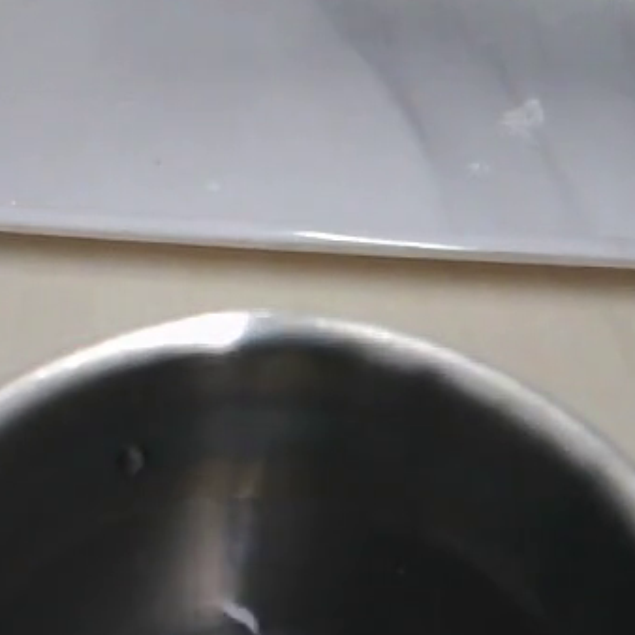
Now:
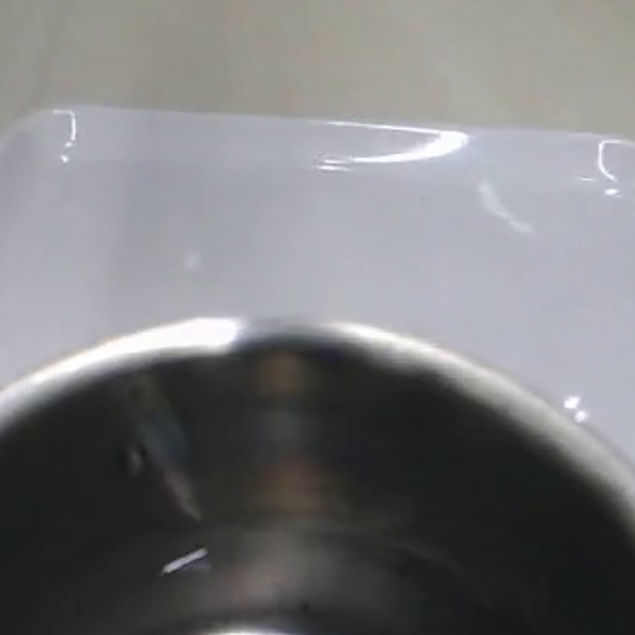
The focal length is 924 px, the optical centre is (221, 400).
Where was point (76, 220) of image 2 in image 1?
[35, 20]
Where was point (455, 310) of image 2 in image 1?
[440, 98]
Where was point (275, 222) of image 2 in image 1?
[249, 17]
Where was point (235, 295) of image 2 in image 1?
[205, 89]
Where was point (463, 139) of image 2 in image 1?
out of view
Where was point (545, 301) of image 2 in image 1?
[536, 86]
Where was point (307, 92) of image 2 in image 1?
out of view
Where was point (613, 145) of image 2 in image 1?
out of view
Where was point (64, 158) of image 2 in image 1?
out of view
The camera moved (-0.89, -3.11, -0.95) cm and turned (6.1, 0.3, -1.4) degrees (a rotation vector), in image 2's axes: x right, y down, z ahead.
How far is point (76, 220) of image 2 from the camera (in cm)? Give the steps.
In image 1: (35, 20)
Lens distortion: small
Corrected for the turn = (35, 20) rotated by (-6.1, -0.3, 1.4) degrees = (45, 126)
Parallax in y = 126 − 220 = -94 px
Pixels from centre = 126 − 400 = -274 px
Depth = (focal length × move down − pixels from centre × move ahead) ÷ parallax = (924 × (-3.11) − (-274) × (-0.95)) ÷ (-94) = (-2873.64 − 260.3) ÷ (-94) = -3133.94 ÷ (-94) = 33.3 cm
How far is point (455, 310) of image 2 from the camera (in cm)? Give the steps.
In image 1: (440, 98)
Lens distortion: small
Corrected for the turn = (440, 98) rotated by (-6.1, -0.3, 1.4) degrees = (435, 209)
Parallax in y = 209 − 310 = -101 px
Pixels from centre = 209 − 400 = -191 px
Depth = (focal length × move down − pixels from centre × move ahead) ÷ parallax = (924 × (-3.11) − (-191) × (-0.95)) ÷ (-101) = (-2873.64 − 181.45) ÷ (-101) = -3055.09 ÷ (-101) = 30.2 cm
